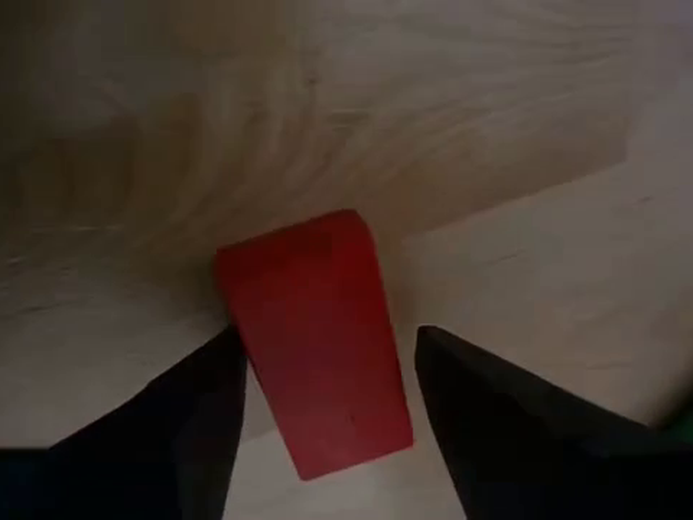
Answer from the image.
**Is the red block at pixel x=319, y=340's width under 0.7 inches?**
nope

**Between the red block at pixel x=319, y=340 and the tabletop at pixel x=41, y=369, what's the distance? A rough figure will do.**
Around 2 inches.

